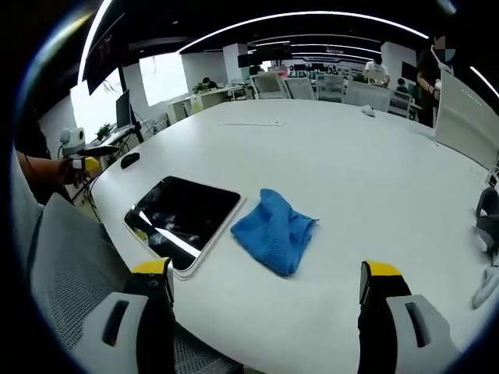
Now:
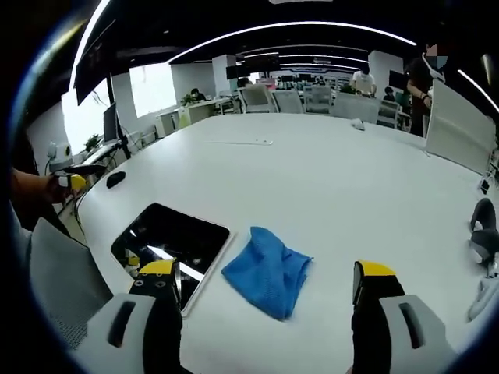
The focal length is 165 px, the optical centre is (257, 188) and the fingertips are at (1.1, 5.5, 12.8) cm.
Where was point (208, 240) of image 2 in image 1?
[219, 204]
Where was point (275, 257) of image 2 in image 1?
[282, 217]
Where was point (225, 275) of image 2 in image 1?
[234, 233]
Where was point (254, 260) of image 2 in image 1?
[262, 219]
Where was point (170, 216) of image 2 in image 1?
[183, 186]
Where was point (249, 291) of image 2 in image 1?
[255, 248]
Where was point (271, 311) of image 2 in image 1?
[276, 267]
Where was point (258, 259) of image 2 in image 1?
[266, 219]
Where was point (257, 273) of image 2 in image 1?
[264, 231]
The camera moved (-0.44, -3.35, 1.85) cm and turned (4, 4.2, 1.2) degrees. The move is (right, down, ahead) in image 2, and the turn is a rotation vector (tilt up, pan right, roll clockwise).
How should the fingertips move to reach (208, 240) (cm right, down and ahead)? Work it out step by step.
In image 1: (219, 204)
Lens distortion: too large to triangulate
Depth ~ 23.3 cm
Right of the camera ~ -7.4 cm
Down from the camera ~ 7.8 cm
From the fingertips = (right, down, depth) - fingertips = (-7.4, 7.8, 23.3) - (1.1, 5.5, 12.8) = (-8.5, 2.3, 10.5) cm
Would closing now pinch that exact spot? no
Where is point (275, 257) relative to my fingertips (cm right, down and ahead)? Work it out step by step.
In image 1: (282, 217)
Lens distortion: too large to triangulate
Depth ~ 18.3 cm
Right of the camera ~ 2.1 cm
Down from the camera ~ 8.1 cm
From the fingertips = (right, down, depth) - fingertips = (2.1, 8.1, 18.3) - (1.1, 5.5, 12.8) = (1.0, 2.6, 5.5) cm
Would closing now pinch that exact spot? no
